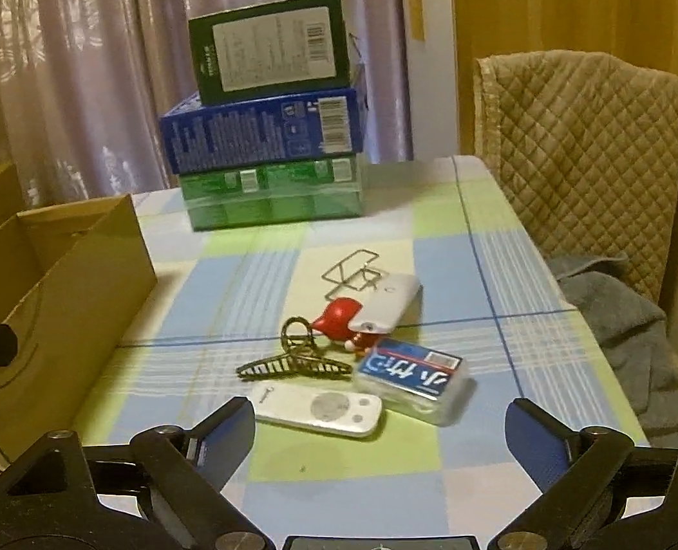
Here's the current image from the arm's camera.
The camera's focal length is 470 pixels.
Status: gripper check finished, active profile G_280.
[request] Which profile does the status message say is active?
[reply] G_280
[request] Who's farther from the camera here, point (408, 101) or point (272, 188)?
[reply] point (408, 101)
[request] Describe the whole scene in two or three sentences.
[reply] A table with a checked cloth holds a group of small items, including a hair claw clip, a white remote, a red object and a small clear case with a blue label. Three boxes are stacked near the back, and an open cardboard box sits on the left. Behind the table are curtains and a chair with a quilted cover, and black gripper parts show along the bottom.
[request] am i right that the red figurine @ (340, 320) is further from camera than the white remote control @ (318, 410)
[reply] yes
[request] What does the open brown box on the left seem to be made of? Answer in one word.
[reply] Cardboard
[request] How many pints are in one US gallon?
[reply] There are eight pints in one US gallon.
[request] Ranking the blue label @ (414, 377) and point (454, 27) by distance from the camera, which comes out farther?
[reply] point (454, 27)
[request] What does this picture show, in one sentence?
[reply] It shows a robot gripper's view of a cloth-covered table with small household items, stacked boxes and an open carton.
